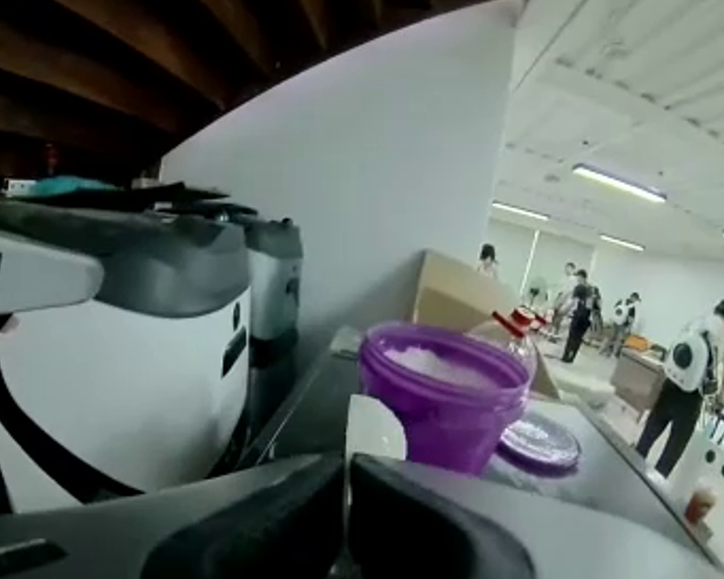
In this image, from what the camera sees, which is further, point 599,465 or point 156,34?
point 156,34

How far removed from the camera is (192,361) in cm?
40.7

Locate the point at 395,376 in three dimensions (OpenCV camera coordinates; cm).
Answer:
(2.7, 6.8, 24.3)

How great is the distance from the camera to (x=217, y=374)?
0.479 m

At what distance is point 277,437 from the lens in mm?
359

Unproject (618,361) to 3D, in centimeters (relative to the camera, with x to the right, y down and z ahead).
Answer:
(341.1, 93.1, 354.0)

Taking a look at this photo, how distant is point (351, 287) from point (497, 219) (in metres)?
4.404

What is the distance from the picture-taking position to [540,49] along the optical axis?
1.410m

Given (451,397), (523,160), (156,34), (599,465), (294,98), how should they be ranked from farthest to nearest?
(523,160) > (294,98) > (156,34) > (599,465) > (451,397)

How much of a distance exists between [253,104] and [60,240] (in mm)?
1386

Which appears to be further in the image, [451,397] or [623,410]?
[623,410]

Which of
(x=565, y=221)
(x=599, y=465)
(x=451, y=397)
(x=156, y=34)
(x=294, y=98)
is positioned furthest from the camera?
(x=565, y=221)

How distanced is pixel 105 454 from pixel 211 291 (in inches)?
10.66

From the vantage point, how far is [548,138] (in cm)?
291.5

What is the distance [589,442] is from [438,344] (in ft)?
1.269

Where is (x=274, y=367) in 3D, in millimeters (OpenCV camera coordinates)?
(-320, 289, 1133)

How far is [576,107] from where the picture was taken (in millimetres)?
2127

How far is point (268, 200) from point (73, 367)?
133.1cm

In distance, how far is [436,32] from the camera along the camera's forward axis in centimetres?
129.2

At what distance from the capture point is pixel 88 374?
0.995 ft

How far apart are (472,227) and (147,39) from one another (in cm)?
153.8

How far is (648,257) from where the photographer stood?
4270 millimetres

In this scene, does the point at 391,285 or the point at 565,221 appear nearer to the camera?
the point at 391,285
